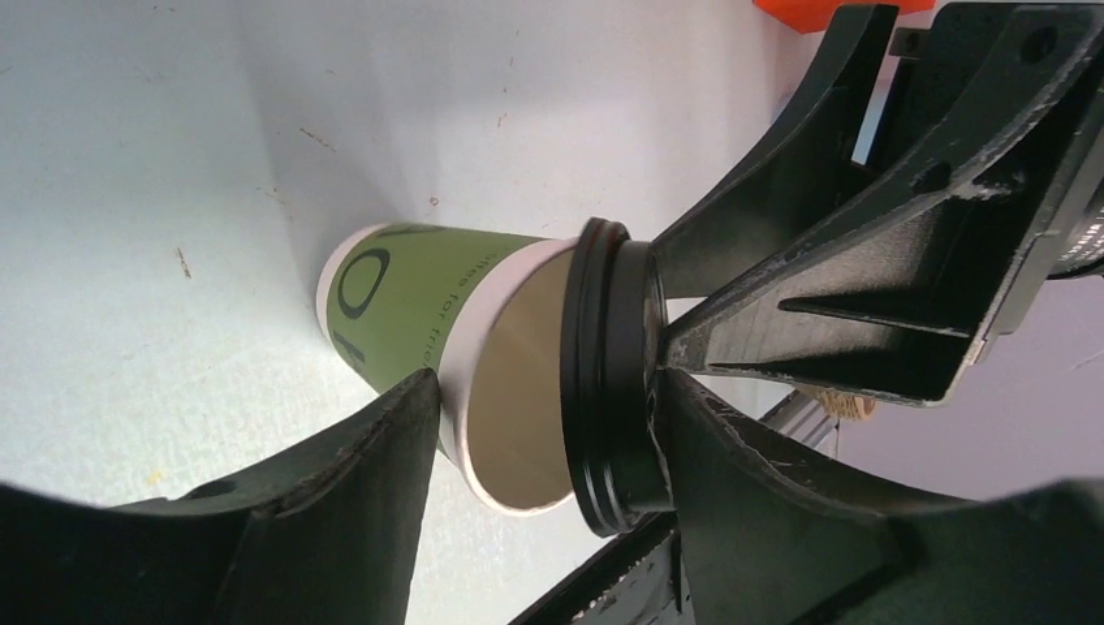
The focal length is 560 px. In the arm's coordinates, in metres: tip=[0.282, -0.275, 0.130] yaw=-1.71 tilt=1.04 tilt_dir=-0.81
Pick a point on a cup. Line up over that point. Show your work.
Cup: at (439, 296)
Going straight down, the gripper lands at: (549, 381)
Gap right in the image ≈ -0.011 m
Gap up in the image ≈ 0.021 m
Image right, in the arm's axes = (cos(yaw), sin(yaw)) = (cos(-1.71), sin(-1.71)) = (-0.139, -0.990)
Image up, in the arm's axes = (-sin(yaw), cos(yaw)) = (0.990, -0.139)
Move = gap right × image right + gap up × image up = -0.011 × (-0.139, -0.990) + 0.021 × (0.990, -0.139) = (0.022, 0.008) m
Target = tip + move = (0.282, -0.275) + (0.022, 0.008) = (0.304, -0.267) m
Distance to move = √(0.022² + 0.008²) = 0.023 m
Already lined up (within 0.02 m)? 0.023 ≥ 0.02, so no
